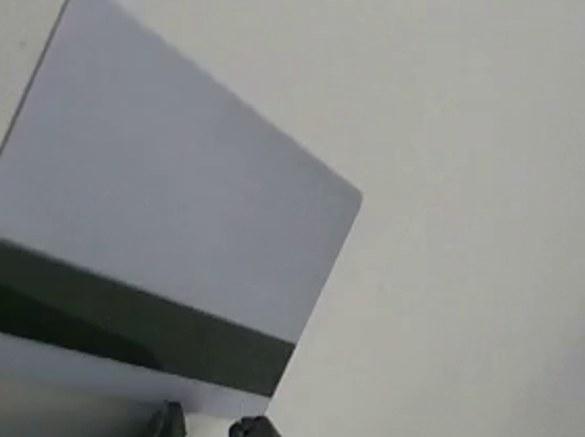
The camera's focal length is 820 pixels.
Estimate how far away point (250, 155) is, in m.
0.133
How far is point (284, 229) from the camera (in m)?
0.147
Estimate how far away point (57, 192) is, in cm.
10.7
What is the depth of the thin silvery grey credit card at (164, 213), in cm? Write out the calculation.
True size ~ 5.0 cm
Endpoints: (88, 388), (220, 87)
Size in the image = sqrt((220 - 88)**2 + (388 - 87)**2) = 329 px
Depth = focal length * true size / size in the image = 820 * 5.0 / 329 = 12.5 cm
